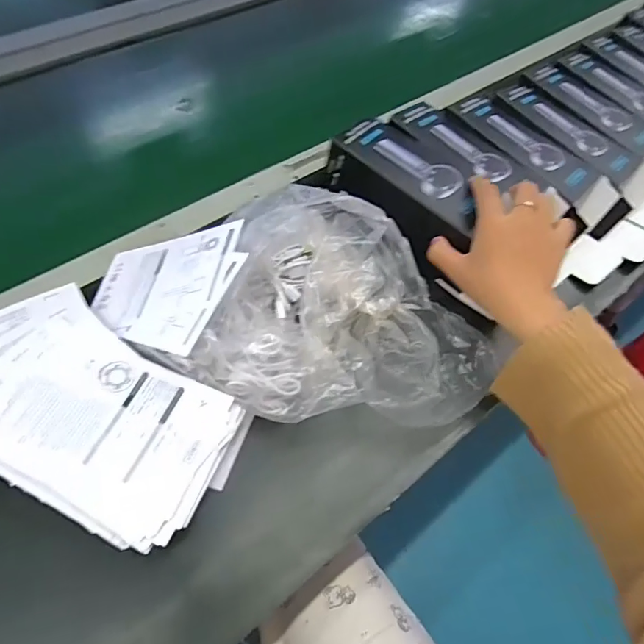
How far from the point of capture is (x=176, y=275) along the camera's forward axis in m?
0.40

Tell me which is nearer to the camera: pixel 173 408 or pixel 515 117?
pixel 173 408

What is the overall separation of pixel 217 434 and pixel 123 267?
18.9 centimetres

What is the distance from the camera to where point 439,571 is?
104.2 cm

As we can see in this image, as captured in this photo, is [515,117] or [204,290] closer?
[204,290]

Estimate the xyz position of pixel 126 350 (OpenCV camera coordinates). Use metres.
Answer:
(-0.145, 0.021, 0.370)

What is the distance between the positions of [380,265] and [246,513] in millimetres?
228

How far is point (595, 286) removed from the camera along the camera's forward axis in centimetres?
50.8

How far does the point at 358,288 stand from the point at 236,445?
15.8cm

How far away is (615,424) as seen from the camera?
0.34 metres

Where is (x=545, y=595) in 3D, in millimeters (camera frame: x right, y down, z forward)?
(417, 512, 934)

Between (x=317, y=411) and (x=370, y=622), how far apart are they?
0.24 metres

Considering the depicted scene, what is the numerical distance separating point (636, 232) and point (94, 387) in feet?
1.81

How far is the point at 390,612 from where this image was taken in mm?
473

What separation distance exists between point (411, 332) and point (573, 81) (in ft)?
1.31

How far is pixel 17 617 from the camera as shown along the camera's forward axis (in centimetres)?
31.1

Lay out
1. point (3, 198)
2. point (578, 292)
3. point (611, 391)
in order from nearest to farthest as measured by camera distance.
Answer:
1. point (611, 391)
2. point (578, 292)
3. point (3, 198)

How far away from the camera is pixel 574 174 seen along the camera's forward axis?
1.645 feet

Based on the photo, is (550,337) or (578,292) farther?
(578,292)

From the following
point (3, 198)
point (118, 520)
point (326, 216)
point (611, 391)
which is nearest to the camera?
point (118, 520)

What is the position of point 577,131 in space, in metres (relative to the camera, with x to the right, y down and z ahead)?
(0.277, -0.206, 0.541)

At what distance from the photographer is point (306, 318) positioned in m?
0.41

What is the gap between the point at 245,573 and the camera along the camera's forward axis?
1.170 ft
